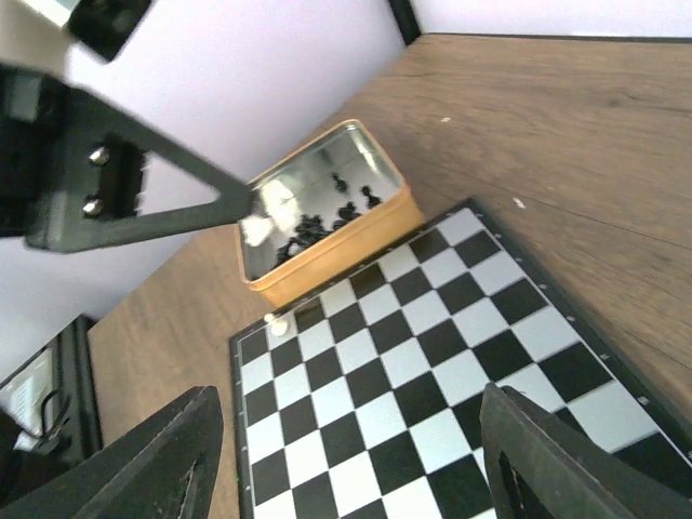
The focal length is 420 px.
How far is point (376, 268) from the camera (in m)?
0.393
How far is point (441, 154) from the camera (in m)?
0.481
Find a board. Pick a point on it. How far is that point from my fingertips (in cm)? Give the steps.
Where the fingertips would meet: pixel (350, 411), depth ≈ 9.5 cm
Board: pixel (357, 406), depth ≈ 31.5 cm
Ahead = object depth - fingertip depth = 31.5 - 9.5 = 22.0 cm
Right of the fingertips ≈ 0.8 cm
Down from the fingertips ≈ 7.5 cm
Straight-line distance = √(ahead² + right² + down²) = √(22.0² + 0.8² + 7.5²) = 23.3 cm
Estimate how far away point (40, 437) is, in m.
0.484
